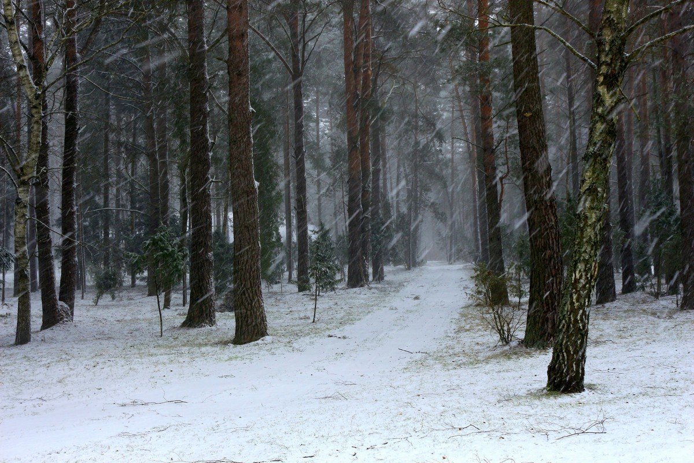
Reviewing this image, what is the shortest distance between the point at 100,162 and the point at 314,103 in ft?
71.2

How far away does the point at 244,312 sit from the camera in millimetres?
8969

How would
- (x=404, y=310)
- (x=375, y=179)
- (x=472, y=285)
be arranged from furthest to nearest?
1. (x=375, y=179)
2. (x=472, y=285)
3. (x=404, y=310)

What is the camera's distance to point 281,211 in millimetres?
41375

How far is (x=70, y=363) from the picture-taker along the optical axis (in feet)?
25.2

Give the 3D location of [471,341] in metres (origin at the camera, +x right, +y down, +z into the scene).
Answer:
(2.30, 2.04, 8.45)

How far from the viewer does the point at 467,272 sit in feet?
105

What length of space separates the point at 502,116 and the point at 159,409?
1362 cm

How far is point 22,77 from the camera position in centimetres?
799

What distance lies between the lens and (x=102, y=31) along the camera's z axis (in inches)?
558

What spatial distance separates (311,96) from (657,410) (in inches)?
1545

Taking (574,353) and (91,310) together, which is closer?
(574,353)

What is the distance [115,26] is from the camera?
61.8 feet

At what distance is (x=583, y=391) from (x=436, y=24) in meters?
9.93

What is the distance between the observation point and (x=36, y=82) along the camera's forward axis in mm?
8461

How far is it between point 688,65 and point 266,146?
46.3ft

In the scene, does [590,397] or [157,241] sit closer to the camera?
[590,397]

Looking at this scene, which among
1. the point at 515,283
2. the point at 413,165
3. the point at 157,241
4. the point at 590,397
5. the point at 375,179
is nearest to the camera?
the point at 590,397

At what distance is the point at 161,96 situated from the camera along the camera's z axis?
1603 centimetres

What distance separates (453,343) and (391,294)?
33.0 ft

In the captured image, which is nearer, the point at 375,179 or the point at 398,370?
the point at 398,370

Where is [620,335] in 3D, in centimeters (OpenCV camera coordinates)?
(453, 173, 751)

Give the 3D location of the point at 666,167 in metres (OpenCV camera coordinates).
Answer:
(10.67, -2.13, 15.18)
